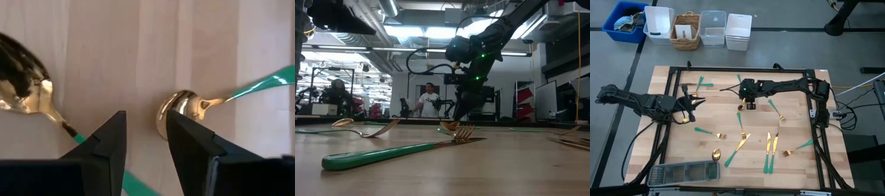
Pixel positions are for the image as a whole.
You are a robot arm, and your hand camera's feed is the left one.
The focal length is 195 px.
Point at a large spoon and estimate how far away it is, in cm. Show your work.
Pixel: (3, 71)
Opposite edges: (4, 109), (38, 60)
Size in the image = sqrt((38 - 4)**2 + (109 - 60)**2) = 60 px
Actual size ~ 3.3 cm
Distance = focal length * actual size / size in the image = 195 * 3.3 / 60 = 10.7 cm
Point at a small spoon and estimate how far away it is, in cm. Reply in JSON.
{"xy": [187, 110], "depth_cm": 14.2}
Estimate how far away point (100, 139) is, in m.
0.070
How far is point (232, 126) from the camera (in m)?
0.168
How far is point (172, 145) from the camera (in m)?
0.093
